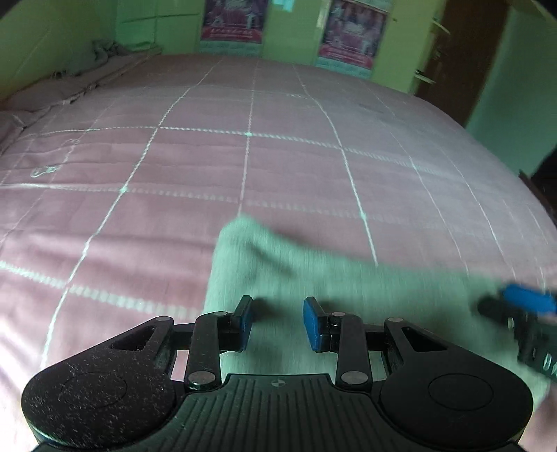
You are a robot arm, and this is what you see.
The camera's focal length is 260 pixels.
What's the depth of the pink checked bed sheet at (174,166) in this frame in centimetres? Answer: around 30.0 cm
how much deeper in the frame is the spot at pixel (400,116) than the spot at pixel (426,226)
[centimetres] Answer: around 35.2 cm
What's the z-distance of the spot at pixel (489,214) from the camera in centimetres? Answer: around 36.1 cm
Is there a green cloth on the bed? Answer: Yes, a light green cloth is lying on the bed.
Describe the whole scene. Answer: A bed with a pale pink cover fills most of the view, and a light green cloth lies on it in the foreground. A black gripper with blue parts reaches in from the bottom edge. Behind the bed are pale green walls, and part of a brown door shows at the upper right.
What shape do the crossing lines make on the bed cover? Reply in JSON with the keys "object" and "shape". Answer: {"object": "bed cover", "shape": "squares in a grid"}
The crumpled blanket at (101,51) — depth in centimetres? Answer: around 65.1 cm
